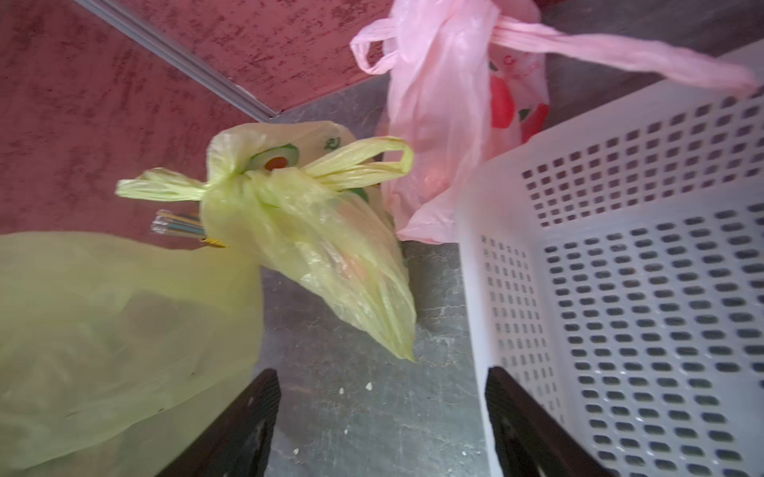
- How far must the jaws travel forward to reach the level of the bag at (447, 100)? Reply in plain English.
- 0.177 m.
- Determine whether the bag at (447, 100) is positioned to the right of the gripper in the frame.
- yes
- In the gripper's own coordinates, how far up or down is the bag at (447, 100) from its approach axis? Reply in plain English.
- The bag at (447, 100) is 0.081 m up.
